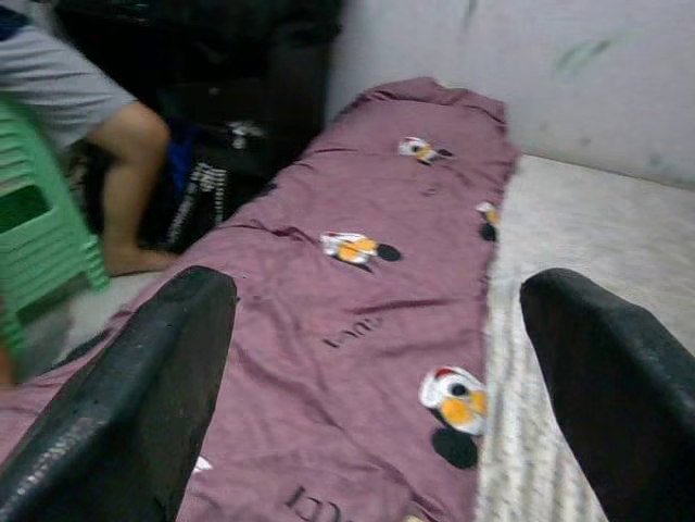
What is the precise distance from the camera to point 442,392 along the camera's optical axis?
52.2 cm

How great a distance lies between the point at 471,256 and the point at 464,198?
19.9cm

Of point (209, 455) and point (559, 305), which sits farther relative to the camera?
point (209, 455)

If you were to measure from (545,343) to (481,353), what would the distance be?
0.52m

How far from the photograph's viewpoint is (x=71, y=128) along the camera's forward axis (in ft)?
3.09

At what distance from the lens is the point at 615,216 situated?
0.99 m

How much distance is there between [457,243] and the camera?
79.1 centimetres

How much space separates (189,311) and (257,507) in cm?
34.3

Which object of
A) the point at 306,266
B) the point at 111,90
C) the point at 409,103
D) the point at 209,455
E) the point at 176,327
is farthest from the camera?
the point at 409,103

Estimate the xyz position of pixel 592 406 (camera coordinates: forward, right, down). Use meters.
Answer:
(0.077, 0.042, 0.026)

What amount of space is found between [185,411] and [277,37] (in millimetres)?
1071

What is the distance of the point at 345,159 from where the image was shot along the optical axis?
1.03 m

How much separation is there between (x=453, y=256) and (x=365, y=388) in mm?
333

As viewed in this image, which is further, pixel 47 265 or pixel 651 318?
pixel 47 265

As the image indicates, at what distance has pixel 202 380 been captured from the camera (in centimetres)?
8.1

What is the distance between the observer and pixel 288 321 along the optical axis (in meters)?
0.57

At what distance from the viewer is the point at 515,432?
511mm

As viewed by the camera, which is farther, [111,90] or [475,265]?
[111,90]

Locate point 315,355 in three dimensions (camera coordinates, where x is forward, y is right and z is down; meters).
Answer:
(0.537, -0.040, 0.117)

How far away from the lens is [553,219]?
3.133 ft

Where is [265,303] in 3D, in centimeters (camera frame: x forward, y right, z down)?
(60.3, -11.2, 6.2)

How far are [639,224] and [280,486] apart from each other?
0.96 meters

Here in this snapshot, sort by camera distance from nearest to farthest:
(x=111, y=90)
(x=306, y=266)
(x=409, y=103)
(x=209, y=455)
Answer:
(x=209, y=455) → (x=306, y=266) → (x=111, y=90) → (x=409, y=103)
